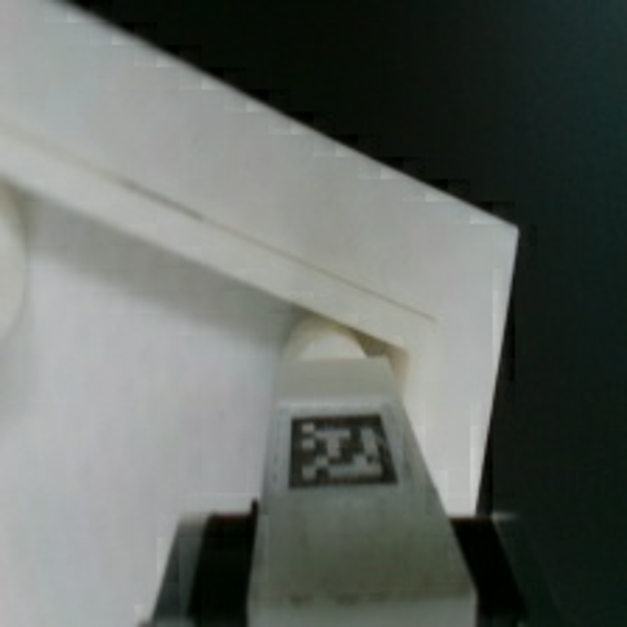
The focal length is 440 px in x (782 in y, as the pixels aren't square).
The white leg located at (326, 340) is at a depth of 132 mm.
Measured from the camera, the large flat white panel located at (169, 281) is 148 mm away.
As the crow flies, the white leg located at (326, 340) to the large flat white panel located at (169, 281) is 56 mm.
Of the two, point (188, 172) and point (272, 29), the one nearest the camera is point (188, 172).
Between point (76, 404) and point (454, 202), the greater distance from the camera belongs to point (76, 404).
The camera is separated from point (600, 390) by 166 mm.
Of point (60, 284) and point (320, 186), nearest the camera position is point (320, 186).
